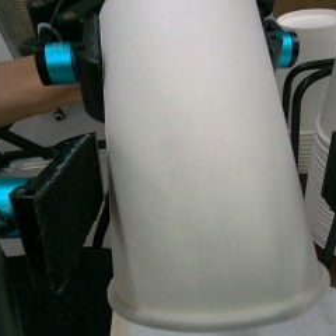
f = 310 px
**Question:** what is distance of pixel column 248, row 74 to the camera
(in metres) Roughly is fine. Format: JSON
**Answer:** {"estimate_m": 0.09}

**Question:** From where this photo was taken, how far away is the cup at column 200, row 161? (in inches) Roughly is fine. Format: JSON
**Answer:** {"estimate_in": 4}

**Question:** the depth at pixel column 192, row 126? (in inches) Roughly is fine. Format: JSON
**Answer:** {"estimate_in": 4}

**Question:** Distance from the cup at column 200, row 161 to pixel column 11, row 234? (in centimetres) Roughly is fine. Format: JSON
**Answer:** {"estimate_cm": 5}

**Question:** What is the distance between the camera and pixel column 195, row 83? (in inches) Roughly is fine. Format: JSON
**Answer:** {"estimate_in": 4}

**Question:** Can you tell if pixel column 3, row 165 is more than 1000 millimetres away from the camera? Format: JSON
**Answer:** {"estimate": true}

